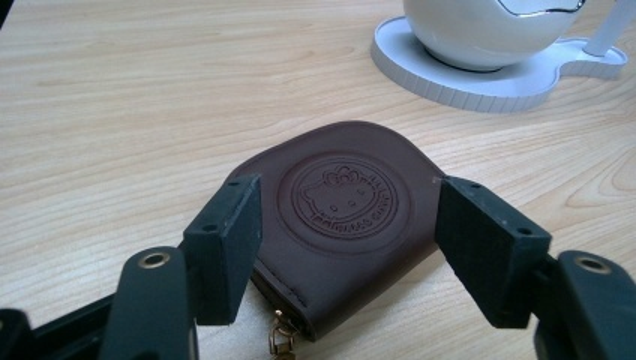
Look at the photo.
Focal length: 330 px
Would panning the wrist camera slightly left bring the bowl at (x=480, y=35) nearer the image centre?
No.
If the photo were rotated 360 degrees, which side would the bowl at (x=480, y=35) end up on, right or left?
Right.
